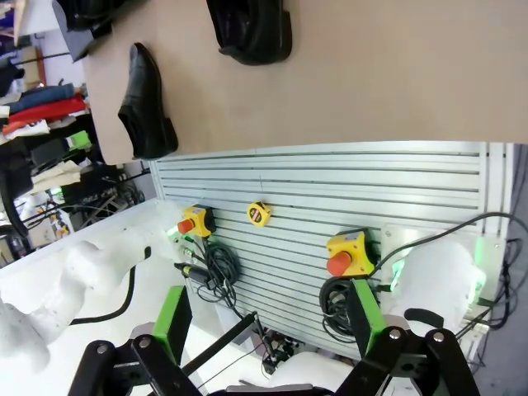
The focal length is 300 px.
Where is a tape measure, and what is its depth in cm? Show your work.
Position in the image: (259, 214)
Edges: (248, 206), (268, 220)
Size in the image = sqrt((268 - 248)**2 + (220 - 206)**2) = 24 px
True size ~ 6.1 cm
Distance = focal length * true size / size in the image = 300 * 6.1 / 24 = 76.2 cm
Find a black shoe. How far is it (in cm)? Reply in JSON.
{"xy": [151, 131], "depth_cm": 57.7}
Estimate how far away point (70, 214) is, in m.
2.959
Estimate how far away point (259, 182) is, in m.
0.719
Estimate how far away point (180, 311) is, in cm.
12.4
